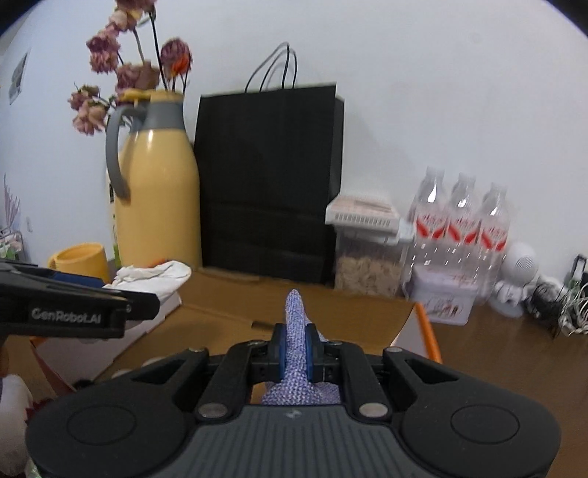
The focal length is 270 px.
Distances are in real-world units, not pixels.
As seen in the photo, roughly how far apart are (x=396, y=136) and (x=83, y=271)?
0.561 m

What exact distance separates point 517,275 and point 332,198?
364 millimetres

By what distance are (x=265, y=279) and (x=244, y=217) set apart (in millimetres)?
164

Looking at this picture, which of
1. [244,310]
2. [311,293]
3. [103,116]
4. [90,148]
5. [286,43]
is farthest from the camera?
[90,148]

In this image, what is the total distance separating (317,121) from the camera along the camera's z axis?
0.348m

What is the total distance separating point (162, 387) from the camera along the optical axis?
61 mm

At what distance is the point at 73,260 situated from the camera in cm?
30.6

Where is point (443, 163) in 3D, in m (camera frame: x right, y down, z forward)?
(0.265, -0.180, 0.412)

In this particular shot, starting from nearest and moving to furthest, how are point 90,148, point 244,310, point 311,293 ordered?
1. point 311,293
2. point 244,310
3. point 90,148

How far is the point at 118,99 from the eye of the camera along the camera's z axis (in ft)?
1.071

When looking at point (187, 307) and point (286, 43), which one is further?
point (286, 43)

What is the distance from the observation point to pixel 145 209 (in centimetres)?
32.0

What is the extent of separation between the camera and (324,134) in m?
0.350

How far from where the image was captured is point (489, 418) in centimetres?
4.3

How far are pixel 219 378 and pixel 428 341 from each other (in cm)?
19.8

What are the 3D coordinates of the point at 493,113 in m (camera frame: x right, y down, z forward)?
(0.363, -0.276, 0.343)

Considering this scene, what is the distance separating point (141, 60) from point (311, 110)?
54.5 cm

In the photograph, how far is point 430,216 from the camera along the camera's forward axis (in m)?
0.405

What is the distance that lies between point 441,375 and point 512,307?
49.1 cm

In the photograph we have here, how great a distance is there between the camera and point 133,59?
0.491 meters

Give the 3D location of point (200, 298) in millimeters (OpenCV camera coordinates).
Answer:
(-126, 44, 351)

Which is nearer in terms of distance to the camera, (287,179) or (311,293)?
(311,293)

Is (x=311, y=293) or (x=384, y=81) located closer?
(x=311, y=293)
